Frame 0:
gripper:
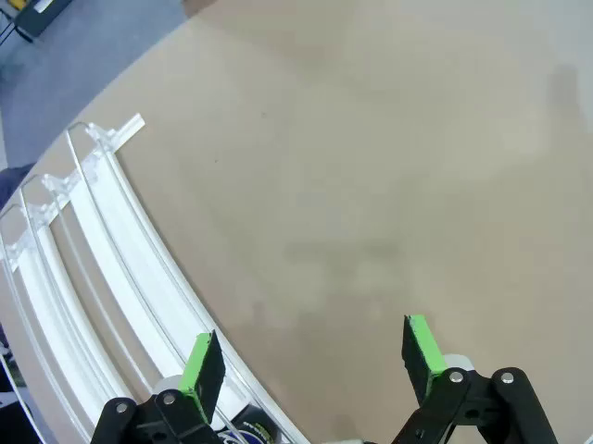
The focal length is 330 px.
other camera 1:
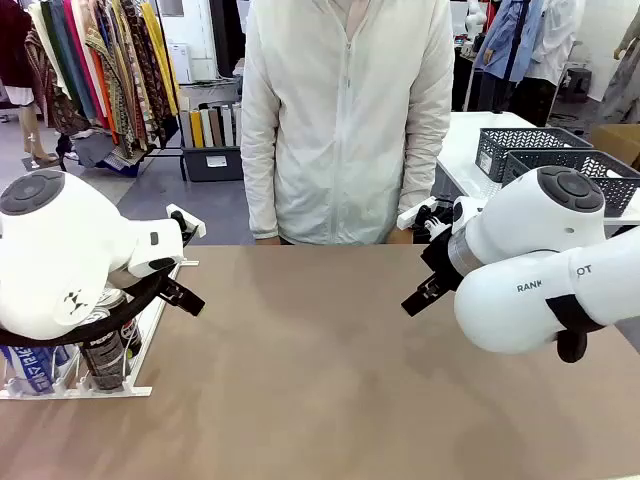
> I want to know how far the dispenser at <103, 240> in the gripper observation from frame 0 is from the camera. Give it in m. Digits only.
0.270
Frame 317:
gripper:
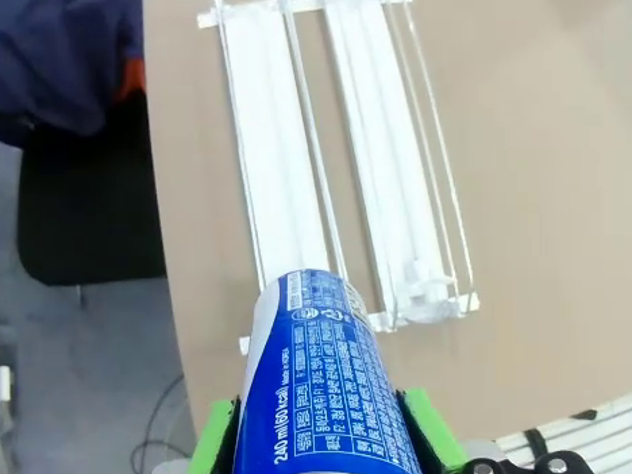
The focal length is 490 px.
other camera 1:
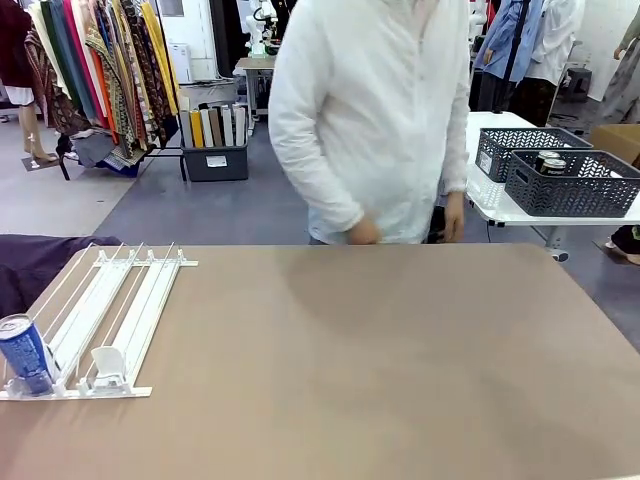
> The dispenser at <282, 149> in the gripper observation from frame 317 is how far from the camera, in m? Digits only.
0.497
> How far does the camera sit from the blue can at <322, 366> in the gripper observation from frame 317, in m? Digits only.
0.131
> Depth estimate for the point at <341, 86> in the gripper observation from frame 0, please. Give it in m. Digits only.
0.260
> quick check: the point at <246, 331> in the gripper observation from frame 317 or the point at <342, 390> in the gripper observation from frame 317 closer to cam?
point at <342, 390> in the gripper observation from frame 317
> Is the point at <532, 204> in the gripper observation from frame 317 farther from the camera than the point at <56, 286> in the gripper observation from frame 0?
Yep
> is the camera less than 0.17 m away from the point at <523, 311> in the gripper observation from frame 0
Nope
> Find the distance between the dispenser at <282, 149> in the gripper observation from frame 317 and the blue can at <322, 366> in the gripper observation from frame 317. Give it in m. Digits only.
0.389
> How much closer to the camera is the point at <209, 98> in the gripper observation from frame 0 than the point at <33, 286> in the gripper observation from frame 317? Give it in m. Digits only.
1.071
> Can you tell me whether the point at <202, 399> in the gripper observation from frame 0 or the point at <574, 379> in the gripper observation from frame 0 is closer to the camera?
point at <202, 399> in the gripper observation from frame 0
